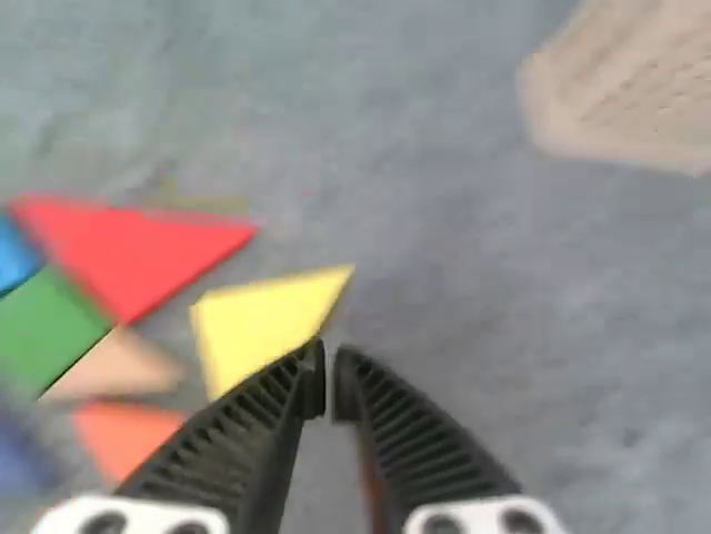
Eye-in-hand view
How far off is the surface at column 234, row 205 from whoever took this picture?
Answer:
221 mm.
What is the distance between the camera and the surface at column 86, row 104?
Answer:
Depth: 215 mm.
Depth estimate for the surface at column 54, row 293, please.
Answer:
190 mm or so.
hey which is further back, the surface at column 16, row 426 or the surface at column 31, row 117
Answer:
It's the surface at column 31, row 117.
camera to the surface at column 417, row 184 distance pls
Answer:
245 mm or so.
